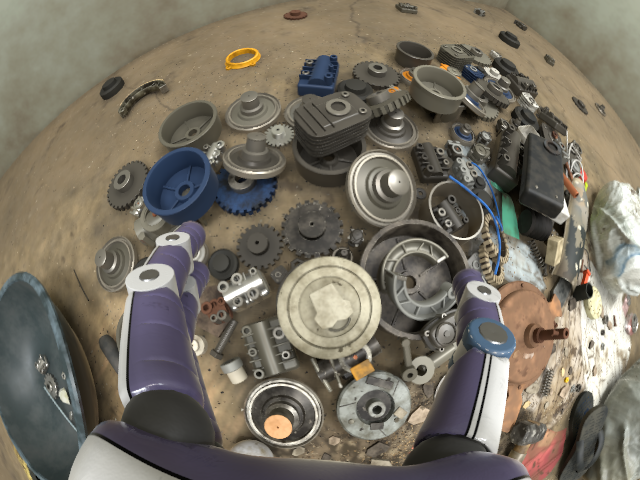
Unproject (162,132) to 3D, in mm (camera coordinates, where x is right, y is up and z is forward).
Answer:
(-302, 206, 398)

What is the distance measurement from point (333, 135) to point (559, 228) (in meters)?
0.52

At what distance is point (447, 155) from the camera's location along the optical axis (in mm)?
431

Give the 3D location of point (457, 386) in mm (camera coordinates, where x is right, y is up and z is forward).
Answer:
(37, -39, 54)

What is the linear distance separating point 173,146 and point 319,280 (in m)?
0.35

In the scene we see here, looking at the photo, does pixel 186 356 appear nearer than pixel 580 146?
Yes

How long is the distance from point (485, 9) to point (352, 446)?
2036 mm

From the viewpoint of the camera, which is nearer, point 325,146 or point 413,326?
point 413,326

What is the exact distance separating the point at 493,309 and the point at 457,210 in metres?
0.32

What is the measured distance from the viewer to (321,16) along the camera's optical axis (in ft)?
2.08

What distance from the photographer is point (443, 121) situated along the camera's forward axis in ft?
1.49

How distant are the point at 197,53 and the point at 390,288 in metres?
0.81

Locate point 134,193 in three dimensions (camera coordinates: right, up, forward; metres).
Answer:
(-0.345, 0.086, 0.386)

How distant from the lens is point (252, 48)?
1.741ft

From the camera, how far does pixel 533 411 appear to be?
270mm

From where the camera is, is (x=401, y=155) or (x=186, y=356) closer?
(x=186, y=356)

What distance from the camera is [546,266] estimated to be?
352 millimetres

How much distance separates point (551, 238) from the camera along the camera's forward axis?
33.3 centimetres

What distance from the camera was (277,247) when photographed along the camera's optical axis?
36.1cm

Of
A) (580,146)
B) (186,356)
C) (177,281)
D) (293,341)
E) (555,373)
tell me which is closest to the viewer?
(186,356)

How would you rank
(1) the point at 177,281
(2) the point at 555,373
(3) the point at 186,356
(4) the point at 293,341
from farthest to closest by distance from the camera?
(2) the point at 555,373 > (4) the point at 293,341 > (1) the point at 177,281 > (3) the point at 186,356

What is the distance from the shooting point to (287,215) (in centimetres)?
37.7

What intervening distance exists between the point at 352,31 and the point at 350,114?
0.52 metres
